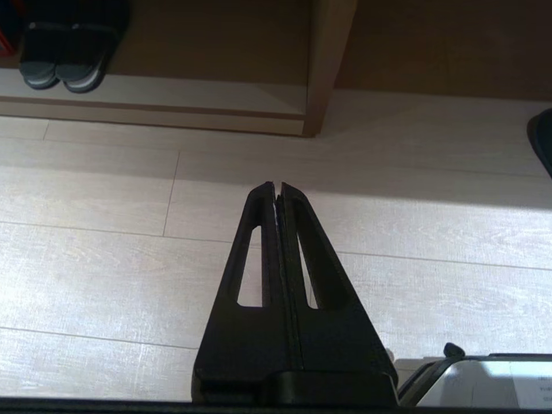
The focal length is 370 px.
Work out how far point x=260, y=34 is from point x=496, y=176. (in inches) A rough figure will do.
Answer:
23 in
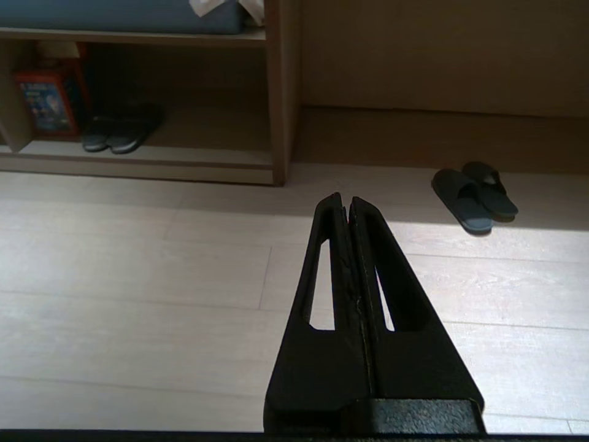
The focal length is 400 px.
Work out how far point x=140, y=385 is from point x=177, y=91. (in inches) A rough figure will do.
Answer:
44 in
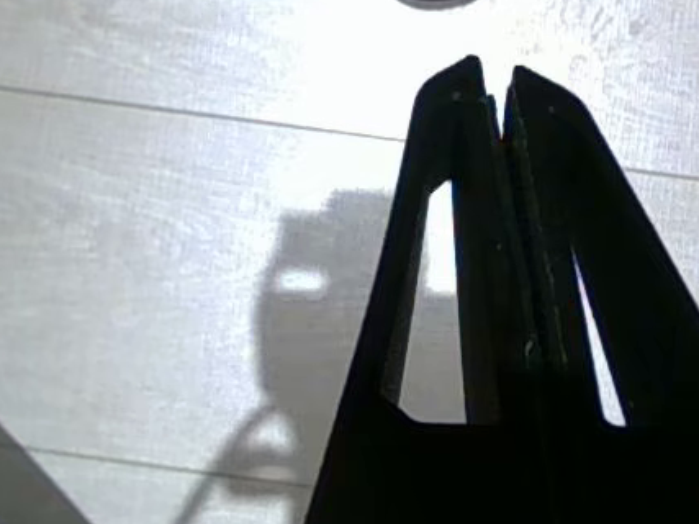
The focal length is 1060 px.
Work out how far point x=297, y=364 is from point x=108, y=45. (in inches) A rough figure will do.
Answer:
8 in
